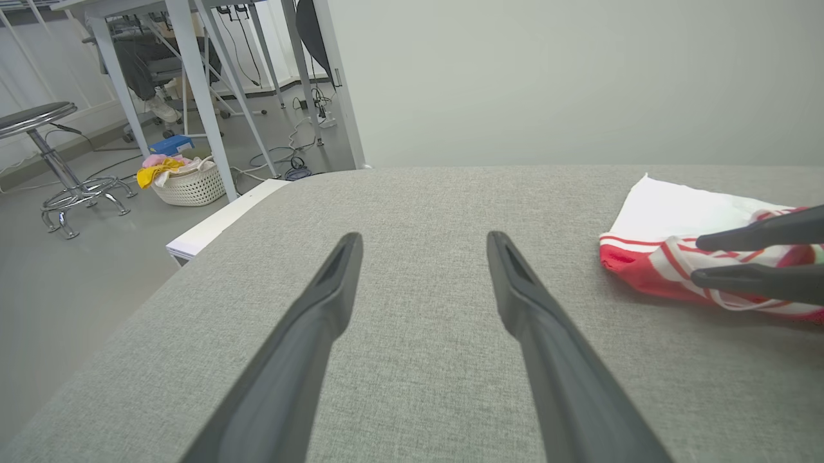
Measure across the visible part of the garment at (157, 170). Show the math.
Actual span ≈ 16.1 cm
Endpoints: (137, 182), (176, 159)
Span in the image = √((176 - 137)² + (182 - 159)²) = 45 px
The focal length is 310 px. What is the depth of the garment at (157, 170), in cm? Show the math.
Depth = focal length · actual span / span in the image = 310 · 16.1 / 45 = 110.9 cm
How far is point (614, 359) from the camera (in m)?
0.175
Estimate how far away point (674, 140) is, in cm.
54.3
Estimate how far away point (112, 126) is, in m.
2.315
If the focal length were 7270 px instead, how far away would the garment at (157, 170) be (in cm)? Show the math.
Depth = focal length · actual span / span in the image = 7270 · 16.1 / 45 = 2601.0 cm
